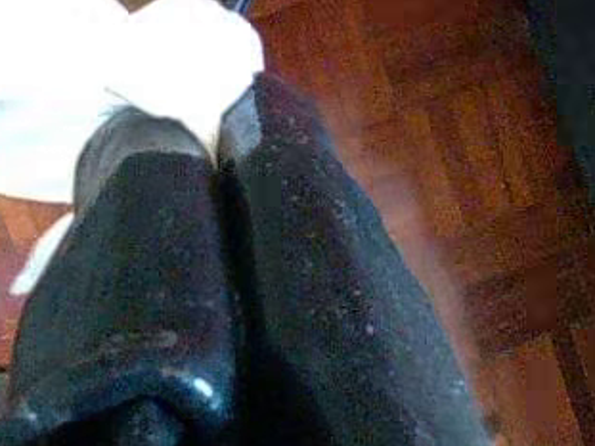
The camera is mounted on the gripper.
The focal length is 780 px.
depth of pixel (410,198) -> 73.9 cm
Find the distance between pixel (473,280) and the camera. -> 76.0 cm
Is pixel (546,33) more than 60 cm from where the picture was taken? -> yes
